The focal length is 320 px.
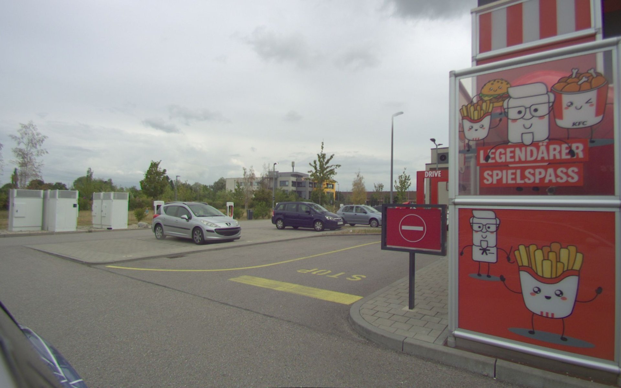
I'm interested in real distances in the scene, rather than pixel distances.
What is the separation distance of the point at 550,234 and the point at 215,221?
34.9ft

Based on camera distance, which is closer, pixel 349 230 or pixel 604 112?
pixel 604 112

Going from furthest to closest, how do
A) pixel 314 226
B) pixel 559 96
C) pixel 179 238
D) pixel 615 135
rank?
pixel 314 226
pixel 179 238
pixel 559 96
pixel 615 135

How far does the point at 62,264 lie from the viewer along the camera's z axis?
26.0ft

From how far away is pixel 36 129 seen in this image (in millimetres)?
32766

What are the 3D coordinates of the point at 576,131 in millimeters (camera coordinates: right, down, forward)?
(2281, -505, 2714)

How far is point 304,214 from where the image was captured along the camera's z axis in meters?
18.0

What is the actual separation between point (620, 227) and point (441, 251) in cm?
819

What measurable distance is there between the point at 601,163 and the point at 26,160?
137 feet

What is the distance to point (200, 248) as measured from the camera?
407 inches

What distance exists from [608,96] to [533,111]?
1.53ft

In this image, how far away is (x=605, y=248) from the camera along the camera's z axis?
2.41 m

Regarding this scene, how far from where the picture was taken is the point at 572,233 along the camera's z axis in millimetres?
2538

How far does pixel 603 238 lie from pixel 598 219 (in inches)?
5.4

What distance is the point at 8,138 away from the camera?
1223 inches

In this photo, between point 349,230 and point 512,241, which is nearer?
point 512,241

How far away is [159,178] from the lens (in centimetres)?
3399

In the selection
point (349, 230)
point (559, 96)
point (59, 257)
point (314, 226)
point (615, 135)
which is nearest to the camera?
point (615, 135)

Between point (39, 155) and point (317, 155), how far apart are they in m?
30.4

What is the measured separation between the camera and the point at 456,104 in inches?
120

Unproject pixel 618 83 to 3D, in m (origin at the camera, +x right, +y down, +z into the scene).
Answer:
(2.35, -0.80, 2.43)

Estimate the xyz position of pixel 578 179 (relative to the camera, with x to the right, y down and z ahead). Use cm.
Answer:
(215, -10, 254)

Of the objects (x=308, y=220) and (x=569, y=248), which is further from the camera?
(x=308, y=220)
